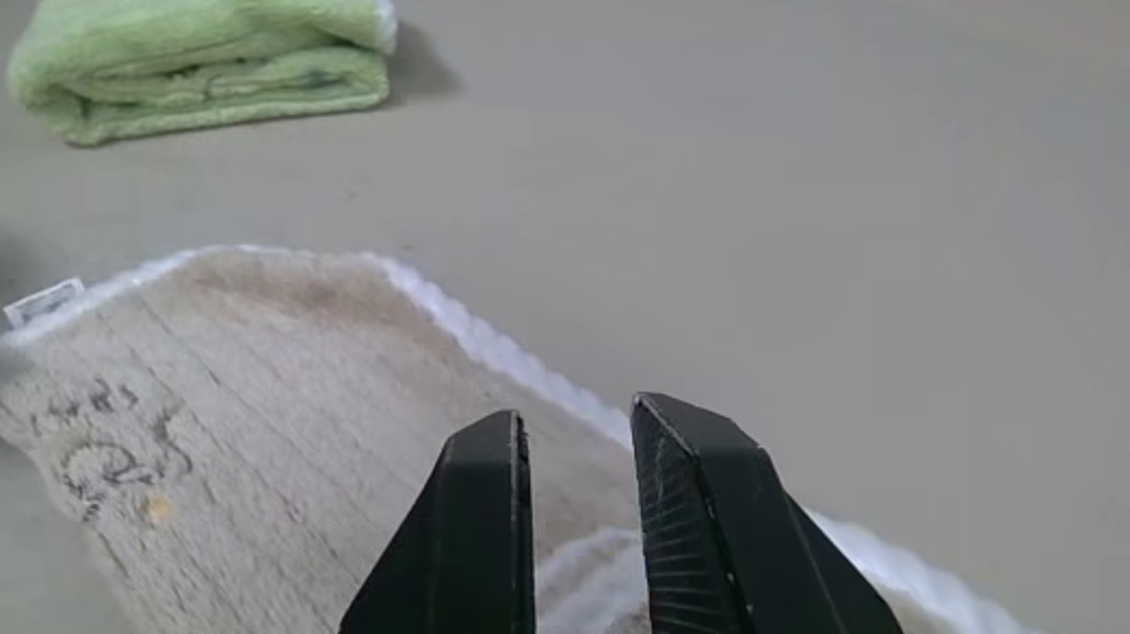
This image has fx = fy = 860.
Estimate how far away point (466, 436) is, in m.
0.09
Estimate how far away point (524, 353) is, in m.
0.22
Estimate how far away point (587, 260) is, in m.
0.25
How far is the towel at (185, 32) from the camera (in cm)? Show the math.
Real size ≈ 14.4 cm
Edges: (12, 56), (389, 5)
Apparent size = sqrt((389 - 12)^2 + (56 - 5)^2) = 380 px
Depth = focal length * real size / apparent size = 860 * 14.4 / 380 = 32.6 cm
